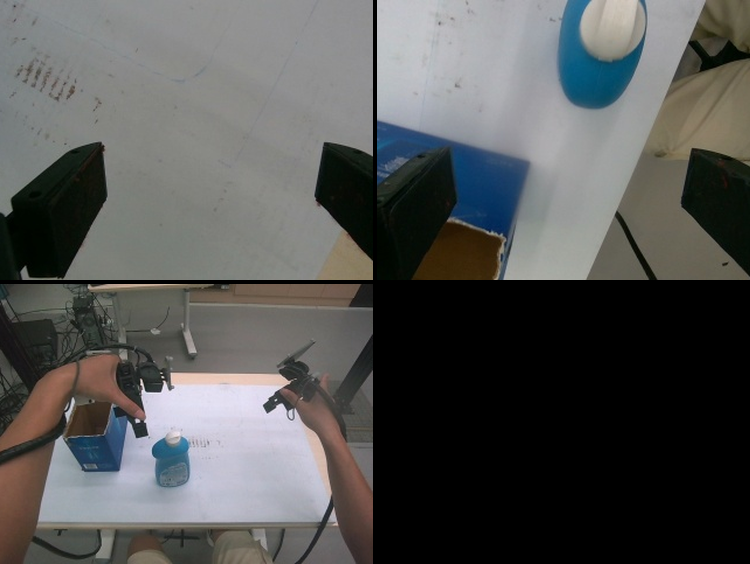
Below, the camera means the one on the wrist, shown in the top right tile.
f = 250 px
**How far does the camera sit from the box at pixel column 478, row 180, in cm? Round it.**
I'd say 25 centimeters.

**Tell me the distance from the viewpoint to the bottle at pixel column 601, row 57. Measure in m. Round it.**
0.14 meters from the camera.

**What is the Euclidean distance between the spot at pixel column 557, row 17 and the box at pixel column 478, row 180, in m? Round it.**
Approximately 0.21 meters.

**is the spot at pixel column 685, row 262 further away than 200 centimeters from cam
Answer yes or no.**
No

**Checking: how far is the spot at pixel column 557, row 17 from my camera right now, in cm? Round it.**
I'd say 30 centimeters.

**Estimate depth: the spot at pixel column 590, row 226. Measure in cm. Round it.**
Approximately 37 centimeters.

